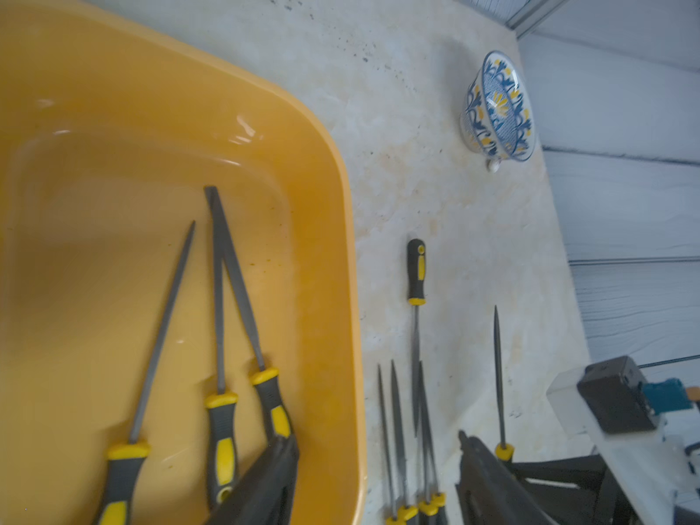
Input: Work out how far the surface at (17, 173) is from the camera's viewpoint. Use cm. Digits only.
Output: 14.1
Input: Let me know whether the surface at (176, 224) is farther from the camera than 10 centimeters.
Output: yep
Input: I need to know: is the surface at (301, 142) over 8.3 centimeters from the camera?
Output: yep
